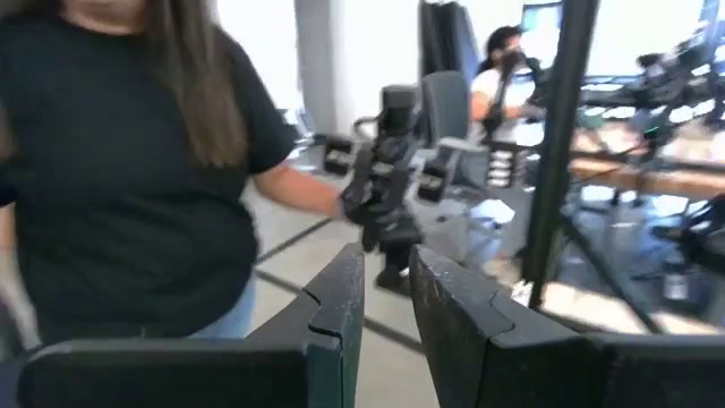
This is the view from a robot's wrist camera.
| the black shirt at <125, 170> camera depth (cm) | 43.1 |
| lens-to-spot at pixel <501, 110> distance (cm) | 171.8 |
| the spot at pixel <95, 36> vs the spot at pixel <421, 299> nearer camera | spot at pixel <421, 299> |
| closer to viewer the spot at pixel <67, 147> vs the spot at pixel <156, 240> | spot at pixel <67, 147> |
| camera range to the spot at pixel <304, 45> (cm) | 370.9 |
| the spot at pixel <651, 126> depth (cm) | 144.8 |
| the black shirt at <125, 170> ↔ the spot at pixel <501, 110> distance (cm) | 163.5 |
